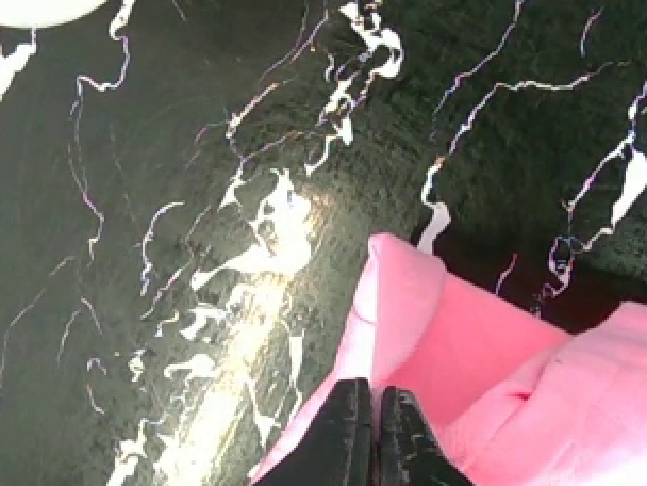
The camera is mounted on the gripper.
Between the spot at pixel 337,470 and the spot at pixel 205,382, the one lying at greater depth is the spot at pixel 205,382.
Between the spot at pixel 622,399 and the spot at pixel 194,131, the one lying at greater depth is the spot at pixel 194,131.
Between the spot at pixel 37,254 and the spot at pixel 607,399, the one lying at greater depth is the spot at pixel 37,254.
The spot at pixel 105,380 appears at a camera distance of 13 inches.
